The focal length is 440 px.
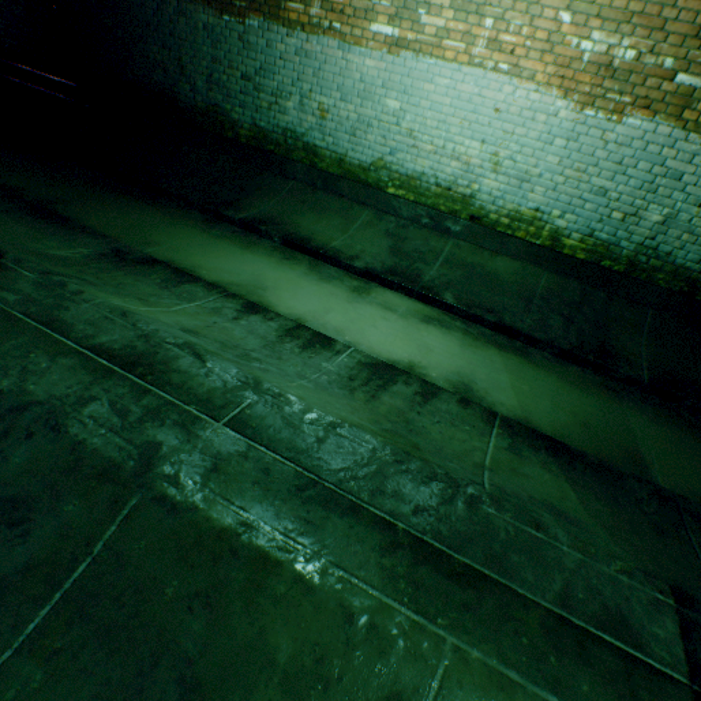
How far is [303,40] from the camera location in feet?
19.0

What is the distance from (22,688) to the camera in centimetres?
138

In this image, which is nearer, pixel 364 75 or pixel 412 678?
pixel 412 678

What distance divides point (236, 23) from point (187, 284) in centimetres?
452

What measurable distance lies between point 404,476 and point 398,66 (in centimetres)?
533

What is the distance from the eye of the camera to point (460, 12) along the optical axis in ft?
16.0

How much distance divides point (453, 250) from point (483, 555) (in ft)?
14.8

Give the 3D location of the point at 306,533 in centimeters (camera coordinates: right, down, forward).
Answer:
(-17, 71, 170)

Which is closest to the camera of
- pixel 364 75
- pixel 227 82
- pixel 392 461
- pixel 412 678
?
pixel 412 678

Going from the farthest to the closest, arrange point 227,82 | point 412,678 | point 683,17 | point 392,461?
point 227,82, point 683,17, point 392,461, point 412,678

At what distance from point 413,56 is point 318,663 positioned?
19.9 ft

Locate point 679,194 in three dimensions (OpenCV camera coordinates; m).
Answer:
(3.63, -1.72, 4.70)

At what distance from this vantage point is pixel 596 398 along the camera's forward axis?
158 inches

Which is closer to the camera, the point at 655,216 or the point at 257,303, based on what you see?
the point at 257,303

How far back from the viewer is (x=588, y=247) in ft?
17.4

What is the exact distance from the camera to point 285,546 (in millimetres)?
1641

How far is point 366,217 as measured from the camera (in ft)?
19.8

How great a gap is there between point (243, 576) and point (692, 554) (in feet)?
8.14

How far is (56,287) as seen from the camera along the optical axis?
2765 mm

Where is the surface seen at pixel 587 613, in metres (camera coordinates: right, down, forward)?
(0.92, 1.01, 1.66)

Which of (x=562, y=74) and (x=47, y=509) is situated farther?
(x=562, y=74)

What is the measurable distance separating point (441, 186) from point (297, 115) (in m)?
2.33

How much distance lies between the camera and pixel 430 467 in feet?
7.02
